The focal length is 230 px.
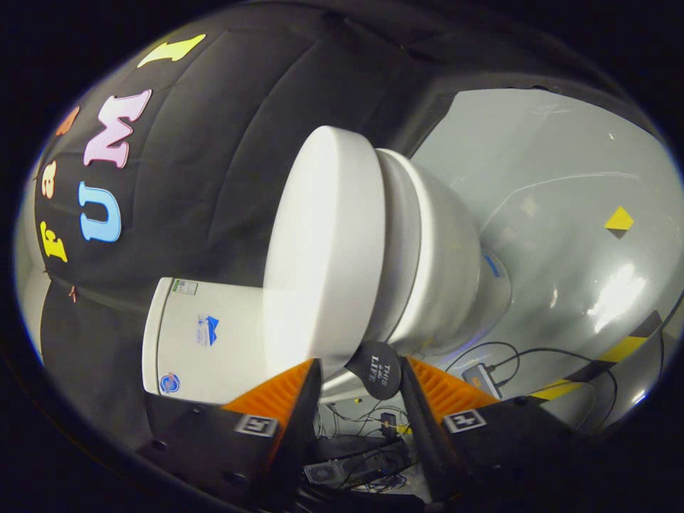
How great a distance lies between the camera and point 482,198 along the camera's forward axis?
48.8 centimetres

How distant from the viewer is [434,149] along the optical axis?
65.3 centimetres

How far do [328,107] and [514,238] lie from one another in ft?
2.255

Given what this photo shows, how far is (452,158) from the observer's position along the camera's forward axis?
1.909 feet

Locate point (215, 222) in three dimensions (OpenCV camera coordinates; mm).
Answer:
(-500, -157, 822)

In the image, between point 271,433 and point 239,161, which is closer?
point 271,433

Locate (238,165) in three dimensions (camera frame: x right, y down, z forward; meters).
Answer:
(-0.355, -0.355, 0.684)

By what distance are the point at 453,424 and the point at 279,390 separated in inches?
3.49

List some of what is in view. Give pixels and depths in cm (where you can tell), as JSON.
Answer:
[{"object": "grey floor", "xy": [575, 235]}, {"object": "bowl", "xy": [446, 278]}, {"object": "small square black-and-white marker", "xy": [256, 426], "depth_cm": 6.4}, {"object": "closed toilet lid", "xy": [324, 248]}, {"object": "toilet tank", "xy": [196, 342], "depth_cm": 40.1}]

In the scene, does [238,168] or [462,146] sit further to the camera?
[238,168]

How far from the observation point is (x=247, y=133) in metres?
0.609

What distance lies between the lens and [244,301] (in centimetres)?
53.2

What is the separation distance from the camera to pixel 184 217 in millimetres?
757

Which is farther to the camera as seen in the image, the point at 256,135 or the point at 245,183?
the point at 245,183

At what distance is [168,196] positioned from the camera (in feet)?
2.193

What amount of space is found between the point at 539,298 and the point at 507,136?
1.508 feet

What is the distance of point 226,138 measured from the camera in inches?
23.54

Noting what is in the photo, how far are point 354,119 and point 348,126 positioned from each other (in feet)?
0.115
